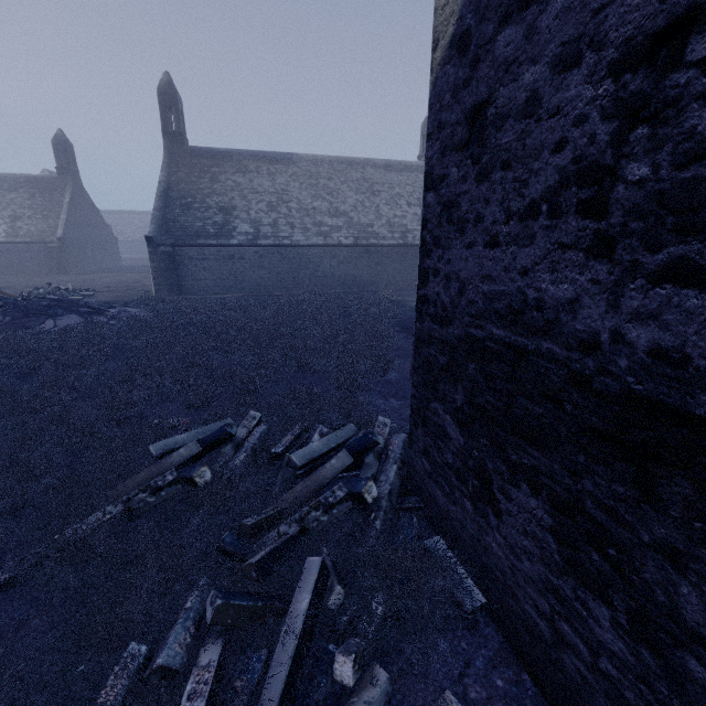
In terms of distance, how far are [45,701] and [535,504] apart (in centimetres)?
338

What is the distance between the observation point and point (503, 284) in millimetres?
2475

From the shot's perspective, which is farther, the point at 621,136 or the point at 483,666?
the point at 483,666

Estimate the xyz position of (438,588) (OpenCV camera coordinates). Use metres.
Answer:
(0.69, 1.89, 2.84)

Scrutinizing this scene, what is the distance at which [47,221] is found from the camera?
32.3 metres

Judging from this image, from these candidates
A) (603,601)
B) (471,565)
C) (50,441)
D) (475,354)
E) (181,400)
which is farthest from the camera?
(181,400)

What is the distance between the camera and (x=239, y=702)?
2199 mm

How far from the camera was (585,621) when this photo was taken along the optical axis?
6.83ft

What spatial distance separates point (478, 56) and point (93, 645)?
17.1 feet

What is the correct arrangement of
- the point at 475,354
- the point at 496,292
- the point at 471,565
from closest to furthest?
1. the point at 496,292
2. the point at 475,354
3. the point at 471,565

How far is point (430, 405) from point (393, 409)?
3.11 m

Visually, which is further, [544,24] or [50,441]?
[50,441]

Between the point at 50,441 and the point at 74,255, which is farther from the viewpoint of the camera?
the point at 74,255

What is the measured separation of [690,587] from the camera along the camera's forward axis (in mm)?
1529

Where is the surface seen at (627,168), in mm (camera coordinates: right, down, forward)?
(1251, -843, 1610)

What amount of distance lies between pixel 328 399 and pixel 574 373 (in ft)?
15.6

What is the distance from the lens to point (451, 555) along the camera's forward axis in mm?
3426

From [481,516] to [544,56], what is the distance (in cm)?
323

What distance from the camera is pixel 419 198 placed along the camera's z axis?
25938 mm

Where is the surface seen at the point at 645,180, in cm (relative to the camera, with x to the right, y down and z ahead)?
(128, -75, 154)

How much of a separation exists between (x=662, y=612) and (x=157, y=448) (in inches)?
196

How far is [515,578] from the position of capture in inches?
104

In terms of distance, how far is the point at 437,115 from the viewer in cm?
316
